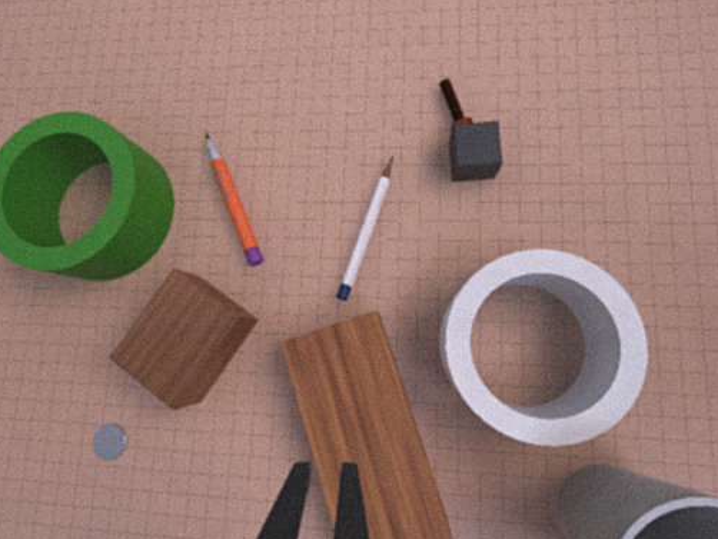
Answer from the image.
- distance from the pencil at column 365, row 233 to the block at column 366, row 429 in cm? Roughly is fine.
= 12
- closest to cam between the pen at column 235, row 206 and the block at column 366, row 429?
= block
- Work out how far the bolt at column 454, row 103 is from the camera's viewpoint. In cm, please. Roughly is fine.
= 30
